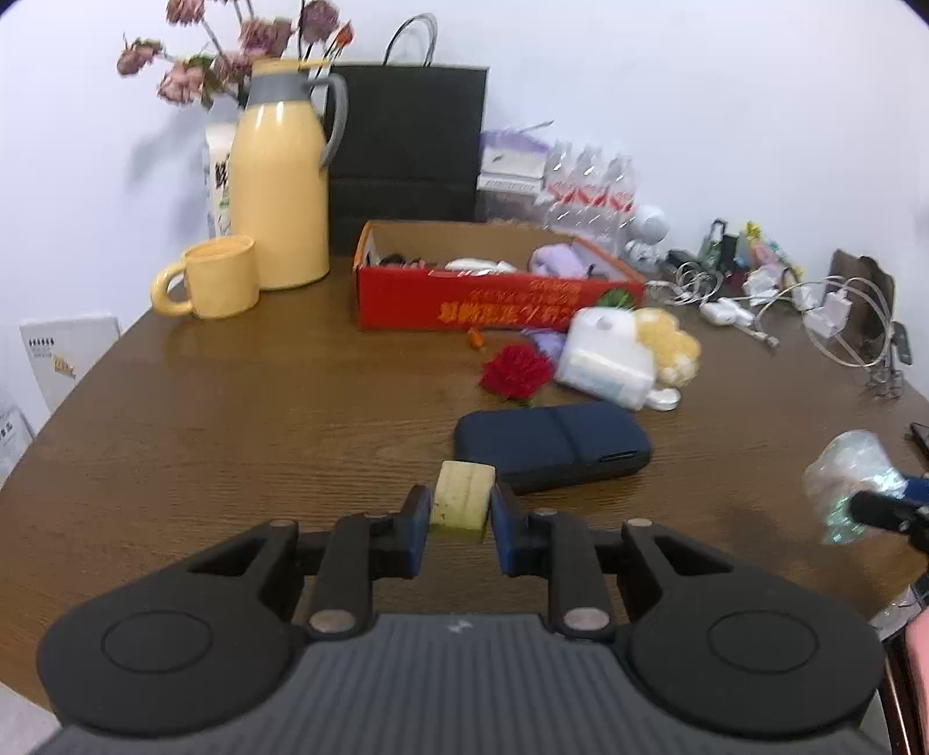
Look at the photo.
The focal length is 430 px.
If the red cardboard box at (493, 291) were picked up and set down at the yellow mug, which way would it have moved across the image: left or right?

left

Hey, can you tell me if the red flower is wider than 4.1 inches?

No.

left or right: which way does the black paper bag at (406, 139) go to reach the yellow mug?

left

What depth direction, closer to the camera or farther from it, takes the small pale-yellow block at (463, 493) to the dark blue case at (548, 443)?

farther

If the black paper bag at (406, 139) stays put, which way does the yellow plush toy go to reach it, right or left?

left

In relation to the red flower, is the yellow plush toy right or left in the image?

right

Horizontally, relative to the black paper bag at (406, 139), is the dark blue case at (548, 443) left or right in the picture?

right

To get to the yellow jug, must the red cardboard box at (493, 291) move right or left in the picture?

left

